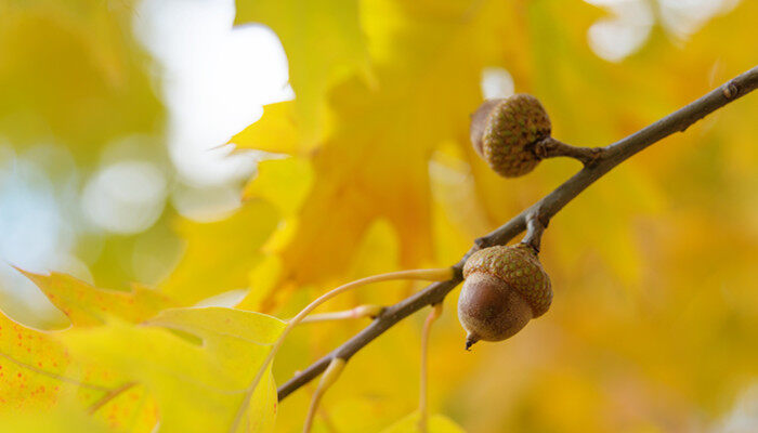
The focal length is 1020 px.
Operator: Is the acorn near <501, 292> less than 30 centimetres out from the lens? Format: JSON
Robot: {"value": true}
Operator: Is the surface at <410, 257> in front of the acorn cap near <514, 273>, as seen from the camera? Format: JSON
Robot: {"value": false}
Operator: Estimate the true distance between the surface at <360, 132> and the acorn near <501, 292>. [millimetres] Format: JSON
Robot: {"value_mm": 75}
